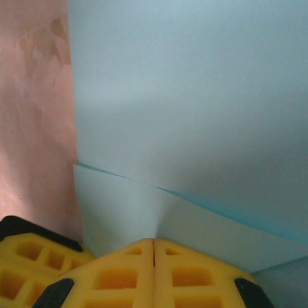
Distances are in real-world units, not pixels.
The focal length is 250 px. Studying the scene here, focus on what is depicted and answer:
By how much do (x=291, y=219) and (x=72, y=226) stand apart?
0.361 feet

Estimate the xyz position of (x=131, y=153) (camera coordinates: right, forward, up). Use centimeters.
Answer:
(-0.9, 9.5, 0.0)

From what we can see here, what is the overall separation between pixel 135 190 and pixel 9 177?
13.6cm

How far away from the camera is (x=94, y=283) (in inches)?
2.50

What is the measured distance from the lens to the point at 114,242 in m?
0.111

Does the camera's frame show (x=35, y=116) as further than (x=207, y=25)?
Yes

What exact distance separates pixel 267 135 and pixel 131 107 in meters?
0.048

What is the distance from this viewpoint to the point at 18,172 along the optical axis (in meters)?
0.173

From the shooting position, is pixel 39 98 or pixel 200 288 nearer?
pixel 200 288

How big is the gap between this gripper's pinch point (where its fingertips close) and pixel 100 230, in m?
0.034

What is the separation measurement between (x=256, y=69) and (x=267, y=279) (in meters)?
0.055

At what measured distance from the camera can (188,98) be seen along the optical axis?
0.075 m

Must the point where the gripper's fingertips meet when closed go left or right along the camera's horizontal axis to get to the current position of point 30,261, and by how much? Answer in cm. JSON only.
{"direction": "left", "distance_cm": 5.0}

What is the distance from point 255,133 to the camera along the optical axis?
0.212 feet

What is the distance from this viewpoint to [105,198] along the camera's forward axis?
11.0 centimetres

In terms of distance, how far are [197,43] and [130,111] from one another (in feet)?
0.110

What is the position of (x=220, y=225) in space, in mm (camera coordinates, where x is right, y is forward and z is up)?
(19, 74, -21)

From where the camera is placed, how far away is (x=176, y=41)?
0.244 feet

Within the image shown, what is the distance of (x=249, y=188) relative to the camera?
6.7 cm

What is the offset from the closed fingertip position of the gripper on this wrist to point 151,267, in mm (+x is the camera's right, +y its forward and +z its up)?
(0, -24, 5)

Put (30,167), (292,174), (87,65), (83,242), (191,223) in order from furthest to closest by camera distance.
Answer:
1. (30,167)
2. (83,242)
3. (87,65)
4. (191,223)
5. (292,174)

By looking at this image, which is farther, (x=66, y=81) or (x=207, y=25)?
(x=66, y=81)

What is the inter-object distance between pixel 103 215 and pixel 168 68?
7.0cm

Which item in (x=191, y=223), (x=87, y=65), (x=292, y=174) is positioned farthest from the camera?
(x=87, y=65)

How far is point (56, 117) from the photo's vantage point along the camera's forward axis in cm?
12.7

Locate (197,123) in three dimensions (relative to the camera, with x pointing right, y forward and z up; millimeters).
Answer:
(13, 74, 9)

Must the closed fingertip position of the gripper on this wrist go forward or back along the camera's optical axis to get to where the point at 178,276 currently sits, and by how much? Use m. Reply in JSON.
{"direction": "back", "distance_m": 0.022}
